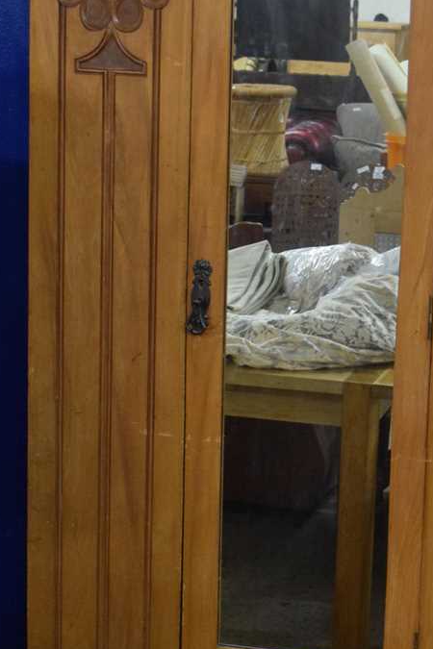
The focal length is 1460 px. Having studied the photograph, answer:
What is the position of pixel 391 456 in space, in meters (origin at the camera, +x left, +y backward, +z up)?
(-0.27, -2.21, -0.20)

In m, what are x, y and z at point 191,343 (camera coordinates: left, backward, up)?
(0.04, -2.25, -0.03)

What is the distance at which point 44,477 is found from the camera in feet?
7.76

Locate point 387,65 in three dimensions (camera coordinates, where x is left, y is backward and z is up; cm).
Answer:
(-25, -209, 37)

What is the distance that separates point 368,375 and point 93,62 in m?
0.63

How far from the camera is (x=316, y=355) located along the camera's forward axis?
7.22ft

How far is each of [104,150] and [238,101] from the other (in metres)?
0.23

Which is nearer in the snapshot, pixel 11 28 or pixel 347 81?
pixel 347 81

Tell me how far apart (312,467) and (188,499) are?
0.21m

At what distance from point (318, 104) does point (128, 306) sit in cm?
44

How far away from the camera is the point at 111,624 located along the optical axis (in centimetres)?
238

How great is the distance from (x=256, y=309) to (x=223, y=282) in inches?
2.5

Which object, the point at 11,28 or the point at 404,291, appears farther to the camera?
the point at 11,28

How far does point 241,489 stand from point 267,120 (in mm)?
572

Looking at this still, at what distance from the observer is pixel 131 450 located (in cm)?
232

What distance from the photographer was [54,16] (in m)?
2.23

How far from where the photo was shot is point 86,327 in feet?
7.55

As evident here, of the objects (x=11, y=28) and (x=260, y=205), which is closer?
(x=260, y=205)

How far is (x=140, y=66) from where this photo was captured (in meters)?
2.20

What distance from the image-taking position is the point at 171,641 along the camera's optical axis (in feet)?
7.70

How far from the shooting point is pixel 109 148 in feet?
7.36
